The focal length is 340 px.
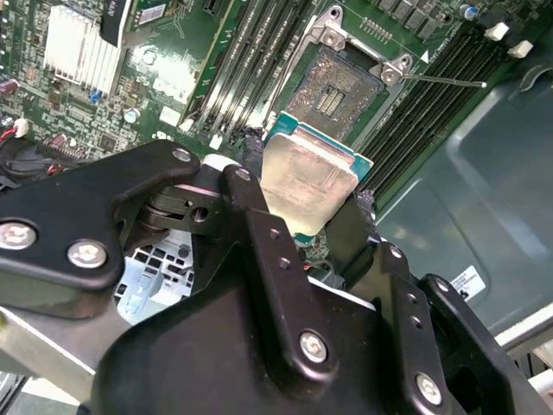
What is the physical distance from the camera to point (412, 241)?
0.795 feet

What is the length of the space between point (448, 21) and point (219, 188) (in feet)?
0.637

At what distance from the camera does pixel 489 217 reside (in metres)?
0.192

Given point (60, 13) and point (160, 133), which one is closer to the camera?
point (60, 13)

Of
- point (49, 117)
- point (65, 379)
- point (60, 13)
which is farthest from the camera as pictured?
point (49, 117)

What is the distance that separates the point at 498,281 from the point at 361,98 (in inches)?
5.51

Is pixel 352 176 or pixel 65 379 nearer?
pixel 65 379

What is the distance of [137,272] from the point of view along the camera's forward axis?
30.5 centimetres

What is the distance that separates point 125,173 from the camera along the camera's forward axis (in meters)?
0.085

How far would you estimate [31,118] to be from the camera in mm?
258

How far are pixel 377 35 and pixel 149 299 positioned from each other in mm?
236

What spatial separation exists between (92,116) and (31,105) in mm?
44

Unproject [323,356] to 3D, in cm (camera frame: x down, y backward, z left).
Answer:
(2.7, -6.2, -0.9)

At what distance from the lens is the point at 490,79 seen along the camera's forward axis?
22.6 cm

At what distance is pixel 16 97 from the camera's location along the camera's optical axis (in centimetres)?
24.8

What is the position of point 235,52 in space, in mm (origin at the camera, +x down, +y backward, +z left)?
(-99, -221, 26)

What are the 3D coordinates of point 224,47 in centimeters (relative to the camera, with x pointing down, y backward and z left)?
(-9.8, -21.2, 3.2)

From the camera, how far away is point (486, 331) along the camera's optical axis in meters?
0.100

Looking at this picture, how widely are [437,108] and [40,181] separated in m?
0.242

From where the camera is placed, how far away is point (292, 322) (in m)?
0.064

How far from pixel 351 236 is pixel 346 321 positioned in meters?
0.059

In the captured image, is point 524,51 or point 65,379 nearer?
point 65,379

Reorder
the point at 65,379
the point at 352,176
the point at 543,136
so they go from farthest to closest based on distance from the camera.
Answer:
the point at 543,136 → the point at 352,176 → the point at 65,379
